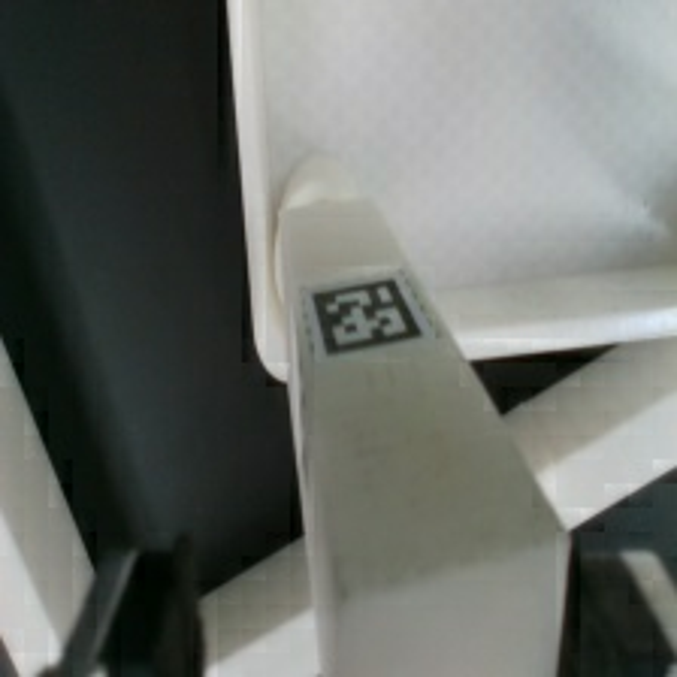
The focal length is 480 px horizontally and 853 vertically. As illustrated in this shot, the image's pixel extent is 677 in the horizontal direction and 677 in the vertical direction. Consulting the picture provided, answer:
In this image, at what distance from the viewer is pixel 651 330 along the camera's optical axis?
0.601ft

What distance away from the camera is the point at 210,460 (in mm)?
214

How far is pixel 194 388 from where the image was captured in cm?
20.6

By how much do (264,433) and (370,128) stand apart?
0.088m

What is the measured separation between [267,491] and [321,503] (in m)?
0.155

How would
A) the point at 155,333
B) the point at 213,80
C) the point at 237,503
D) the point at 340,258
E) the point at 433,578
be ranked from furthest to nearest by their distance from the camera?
the point at 237,503
the point at 155,333
the point at 213,80
the point at 340,258
the point at 433,578

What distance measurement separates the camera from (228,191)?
0.188 metres

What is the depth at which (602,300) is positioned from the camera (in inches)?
7.62

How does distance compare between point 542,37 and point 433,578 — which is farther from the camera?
point 542,37

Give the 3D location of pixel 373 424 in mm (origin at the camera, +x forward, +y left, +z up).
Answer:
(79, -5, -9)

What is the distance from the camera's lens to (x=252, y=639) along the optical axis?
0.204 meters

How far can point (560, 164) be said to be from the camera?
0.191m

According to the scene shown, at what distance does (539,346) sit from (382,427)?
12.7 cm

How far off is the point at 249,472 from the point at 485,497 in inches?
6.46

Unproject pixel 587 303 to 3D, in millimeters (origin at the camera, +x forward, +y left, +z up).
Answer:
(193, -98, 7)

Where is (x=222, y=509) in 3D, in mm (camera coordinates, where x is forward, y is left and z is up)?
(220, 56, -46)

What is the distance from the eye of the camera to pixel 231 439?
21.3cm

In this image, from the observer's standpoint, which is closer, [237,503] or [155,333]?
[155,333]

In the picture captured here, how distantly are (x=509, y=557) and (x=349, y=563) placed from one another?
0.020 m

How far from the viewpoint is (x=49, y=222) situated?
0.187 m

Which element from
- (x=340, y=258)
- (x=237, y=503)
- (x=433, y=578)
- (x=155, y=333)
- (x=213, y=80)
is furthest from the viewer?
(x=237, y=503)

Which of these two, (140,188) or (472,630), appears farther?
(140,188)
